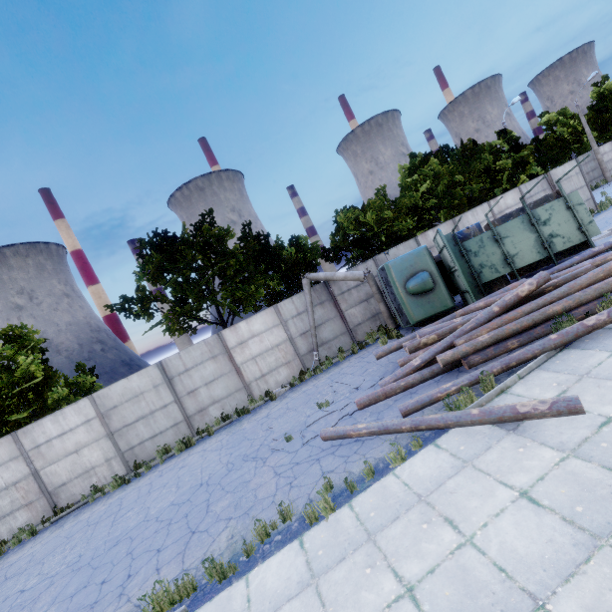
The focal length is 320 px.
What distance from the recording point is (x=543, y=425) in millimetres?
5365

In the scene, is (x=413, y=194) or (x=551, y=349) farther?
(x=413, y=194)

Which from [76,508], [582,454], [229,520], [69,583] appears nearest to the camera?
[582,454]

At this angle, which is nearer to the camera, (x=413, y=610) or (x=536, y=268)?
(x=413, y=610)

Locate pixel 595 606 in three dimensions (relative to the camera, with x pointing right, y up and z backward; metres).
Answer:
(2.70, -2.80, -2.96)

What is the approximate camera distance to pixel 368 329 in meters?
16.7

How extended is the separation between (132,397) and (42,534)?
521 centimetres

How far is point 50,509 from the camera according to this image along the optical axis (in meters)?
13.0

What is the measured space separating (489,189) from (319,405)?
21.4 m

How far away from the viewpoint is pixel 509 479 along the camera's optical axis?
4672 mm

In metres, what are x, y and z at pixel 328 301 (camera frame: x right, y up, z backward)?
(1.16, 0.23, -16.31)

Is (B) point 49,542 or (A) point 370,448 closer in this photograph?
(A) point 370,448

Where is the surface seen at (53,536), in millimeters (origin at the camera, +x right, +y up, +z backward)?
(-8539, -7803, -11004)

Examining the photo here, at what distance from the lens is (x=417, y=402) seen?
7.52 meters

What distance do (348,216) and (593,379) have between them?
15.9 m

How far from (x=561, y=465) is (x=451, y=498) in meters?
1.61

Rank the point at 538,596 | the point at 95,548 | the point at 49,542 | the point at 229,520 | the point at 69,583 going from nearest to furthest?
the point at 538,596 < the point at 229,520 < the point at 69,583 < the point at 95,548 < the point at 49,542

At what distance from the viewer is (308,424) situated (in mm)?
9887

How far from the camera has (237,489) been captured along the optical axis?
815cm

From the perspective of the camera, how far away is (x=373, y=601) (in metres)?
3.97

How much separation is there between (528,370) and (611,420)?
7.22 feet

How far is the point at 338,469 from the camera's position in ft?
22.7

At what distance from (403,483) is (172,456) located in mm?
10964
